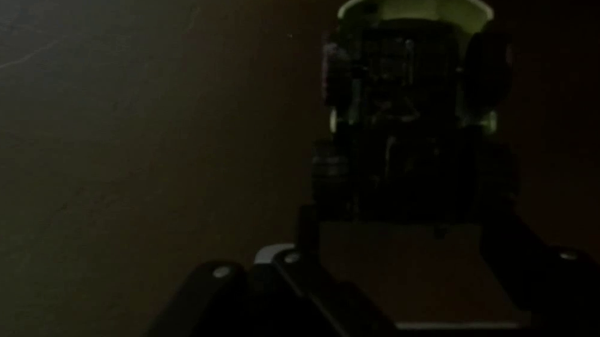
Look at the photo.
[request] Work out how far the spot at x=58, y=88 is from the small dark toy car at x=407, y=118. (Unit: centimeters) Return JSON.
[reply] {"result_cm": 13.8}
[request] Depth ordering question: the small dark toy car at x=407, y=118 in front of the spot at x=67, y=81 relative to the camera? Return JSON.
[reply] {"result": true}
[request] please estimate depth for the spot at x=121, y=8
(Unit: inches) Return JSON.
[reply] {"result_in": 7.6}
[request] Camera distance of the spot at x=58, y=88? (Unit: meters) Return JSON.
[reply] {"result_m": 0.181}
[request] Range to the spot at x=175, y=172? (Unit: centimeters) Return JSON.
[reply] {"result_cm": 18.0}
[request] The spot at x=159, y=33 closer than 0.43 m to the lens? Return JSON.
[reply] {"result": true}
